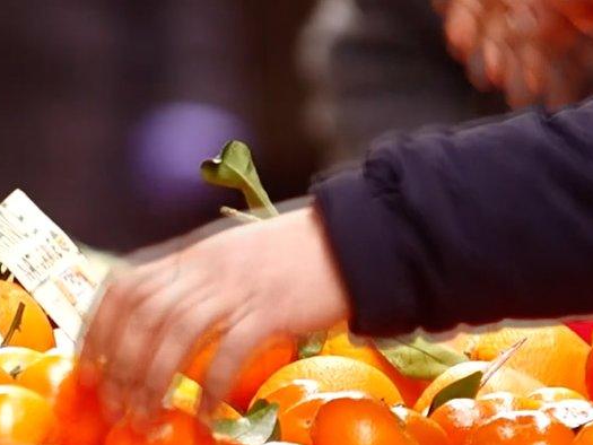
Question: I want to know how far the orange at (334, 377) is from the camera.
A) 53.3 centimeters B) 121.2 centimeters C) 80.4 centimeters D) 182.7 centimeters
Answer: B) 121.2 centimeters

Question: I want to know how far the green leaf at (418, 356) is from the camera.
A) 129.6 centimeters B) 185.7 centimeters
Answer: A) 129.6 centimeters

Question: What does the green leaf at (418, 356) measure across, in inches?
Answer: 1.0 inches

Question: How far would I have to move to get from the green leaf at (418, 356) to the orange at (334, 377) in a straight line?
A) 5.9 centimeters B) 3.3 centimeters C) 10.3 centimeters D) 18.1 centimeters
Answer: C) 10.3 centimeters

